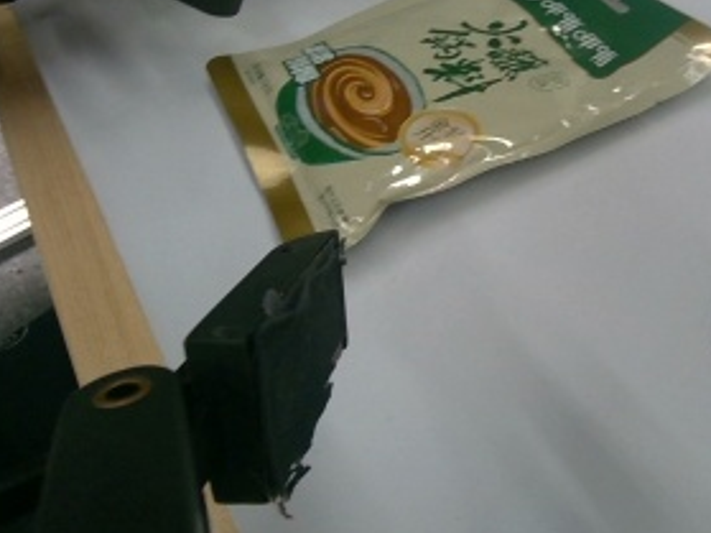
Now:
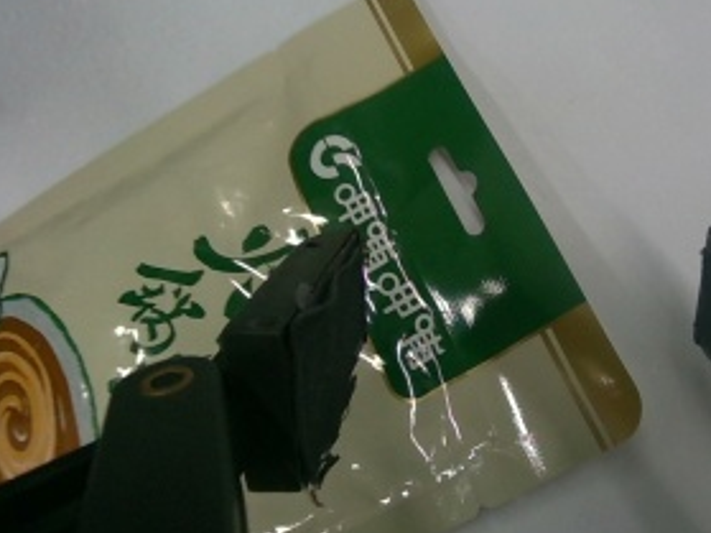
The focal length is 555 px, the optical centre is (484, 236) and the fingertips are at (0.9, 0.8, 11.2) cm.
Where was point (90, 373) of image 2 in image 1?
[410, 68]
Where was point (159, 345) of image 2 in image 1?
[451, 56]
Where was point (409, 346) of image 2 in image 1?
[597, 58]
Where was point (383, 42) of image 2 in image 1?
out of view
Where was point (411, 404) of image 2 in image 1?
[603, 77]
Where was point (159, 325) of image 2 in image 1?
[450, 49]
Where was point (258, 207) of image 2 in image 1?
[495, 12]
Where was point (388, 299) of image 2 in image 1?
[580, 41]
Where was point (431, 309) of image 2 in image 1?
[605, 43]
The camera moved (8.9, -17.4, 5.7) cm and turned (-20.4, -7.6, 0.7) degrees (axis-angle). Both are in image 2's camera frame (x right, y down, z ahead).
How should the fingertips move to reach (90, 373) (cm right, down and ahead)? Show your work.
Match in image 1: (410, 68)
Lens distortion: small
Corrected for the turn = (410, 68) rotated by (20.4, 7.6, -0.7) degrees = (474, -182)
Shift in y = -182 − 373 = -555 px
Pixels from centre = -182 − 236 = -418 px
Depth = (focal length × move down − pixels from centre × move ahead) / shift = (555 × (-17.4) − (-418) × 5.7) / (-555) = (-9657 − (-2382.6)) / (-555) = -7274.4 / (-555) = 13.1 cm
Right of the camera = (x − centre x) × depth / focal length = (90 − 484) × 13.1 / 555 = -9.3 cm
Down from the camera = (y − centre y) × depth / focal length = (373 − 236) × 13.1 / 555 = 3.2 cm
Offset = (right, down, depth) − fingertips = (-9.3, 3.2, 13.1) − (0.9, 0.8, 11.2) = (-10.2, 2.4, 1.9) cm
Between the fingers? no
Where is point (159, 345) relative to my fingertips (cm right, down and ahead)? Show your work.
Match in image 1: (451, 56)
Lens distortion: small
Corrected for the turn = (451, 56) rotated by (20.4, 7.6, -0.7) degrees = (522, -204)
Shift in y = -204 − 345 = -549 px
Pixels from centre = -204 − 236 = -440 px
Depth = (focal length × move down − pixels from centre × move ahead) / shift = (555 × (-17.4) − (-440) × 5.7) / (-549) = (-9657 − (-2508)) / (-549) = -7149 / (-549) = 13.0 cm
Right of the camera = (x − centre x) × depth / focal length = (159 − 484) × 13.0 / 555 = -7.6 cm
Down from the camera = (y − centre y) × depth / focal length = (345 − 236) × 13.0 / 555 = 2.6 cm
Offset = (right, down, depth) − fingertips = (-7.6, 2.6, 13.0) − (0.9, 0.8, 11.2) = (-8.5, 1.8, 1.8) cm
Between the fingers? no
